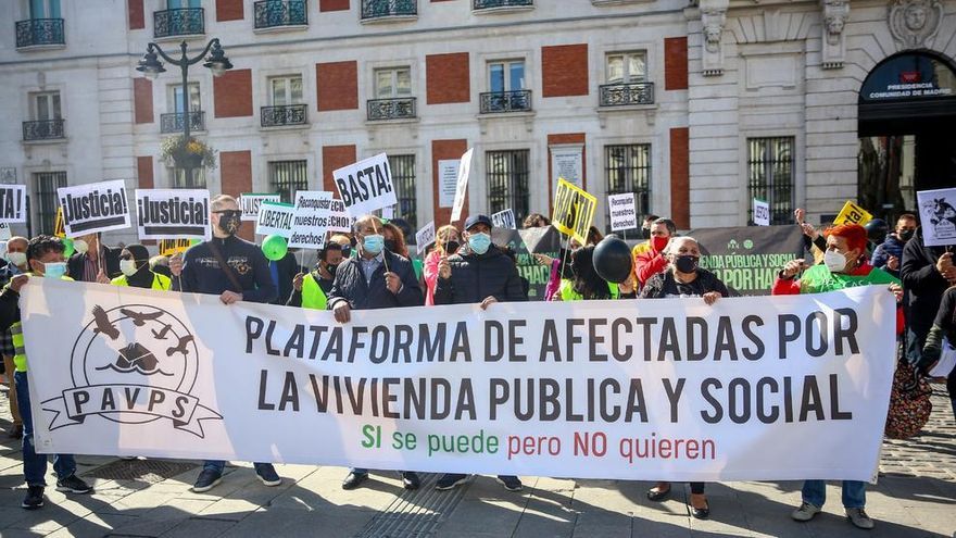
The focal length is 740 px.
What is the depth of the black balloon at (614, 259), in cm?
510.9
